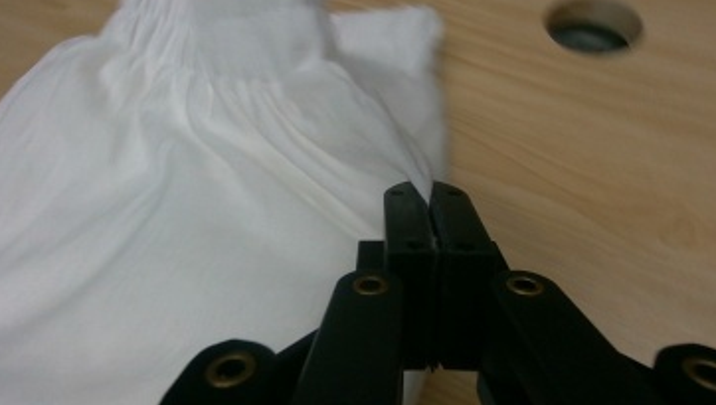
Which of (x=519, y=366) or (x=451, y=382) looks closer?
(x=519, y=366)

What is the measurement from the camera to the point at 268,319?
167 mm

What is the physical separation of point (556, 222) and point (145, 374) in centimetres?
17.0

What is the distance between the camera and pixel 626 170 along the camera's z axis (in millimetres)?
176

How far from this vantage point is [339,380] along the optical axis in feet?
0.177

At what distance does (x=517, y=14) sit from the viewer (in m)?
0.233

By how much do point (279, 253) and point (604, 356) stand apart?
0.138 metres

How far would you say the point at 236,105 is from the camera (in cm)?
21.8

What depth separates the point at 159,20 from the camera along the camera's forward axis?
0.262 meters

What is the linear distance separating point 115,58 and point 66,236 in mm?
115

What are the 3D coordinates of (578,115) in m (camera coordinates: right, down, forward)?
(0.102, -0.040, 0.193)

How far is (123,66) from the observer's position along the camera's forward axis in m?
0.252

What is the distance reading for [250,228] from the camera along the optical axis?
0.185m

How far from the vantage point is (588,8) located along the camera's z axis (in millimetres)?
230

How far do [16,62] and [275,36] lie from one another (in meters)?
0.172

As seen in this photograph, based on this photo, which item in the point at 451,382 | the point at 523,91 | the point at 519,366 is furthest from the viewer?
the point at 523,91

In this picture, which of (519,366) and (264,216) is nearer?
(519,366)

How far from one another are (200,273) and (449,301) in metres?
0.130

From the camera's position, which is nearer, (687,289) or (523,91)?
(687,289)

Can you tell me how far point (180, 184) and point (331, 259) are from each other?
0.083 m

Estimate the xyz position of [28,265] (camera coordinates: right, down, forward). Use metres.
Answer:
(-0.145, 0.028, 0.196)

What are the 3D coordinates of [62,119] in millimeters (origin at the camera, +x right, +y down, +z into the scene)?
(-159, -45, 237)

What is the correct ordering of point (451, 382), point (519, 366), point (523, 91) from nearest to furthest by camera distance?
1. point (519, 366)
2. point (451, 382)
3. point (523, 91)
